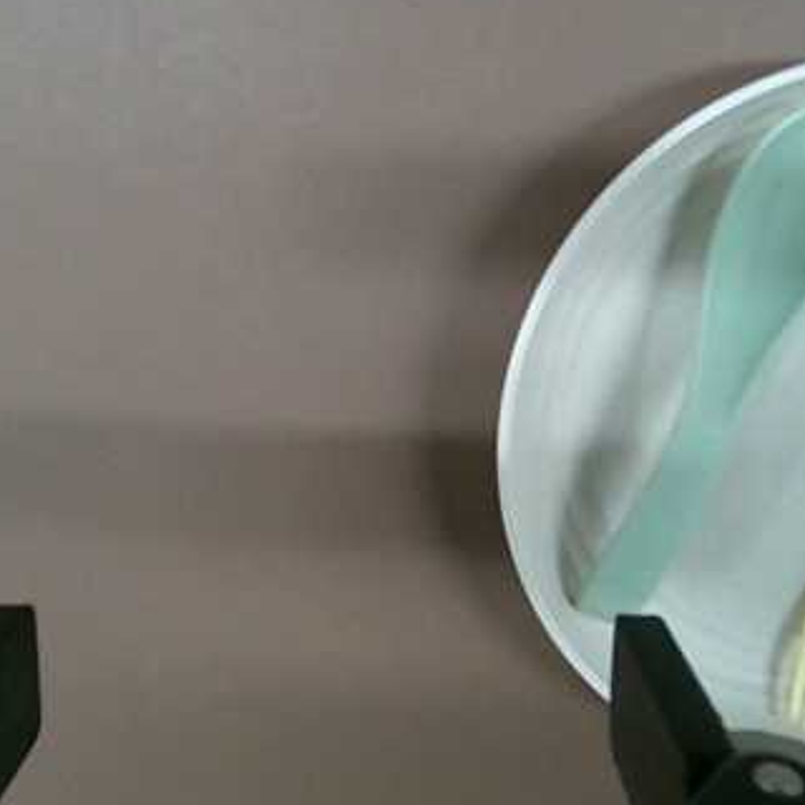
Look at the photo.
**On a centred gripper, which side is a bumper pad against the muted green spoon @ <801, 199> least needed, right or left?
A: right
B: left**
B

**If someone wants the gripper to back off from the muted green spoon @ <801, 199>, which way, right or left, should they move it in the camera's view?
A: left
B: right**
A

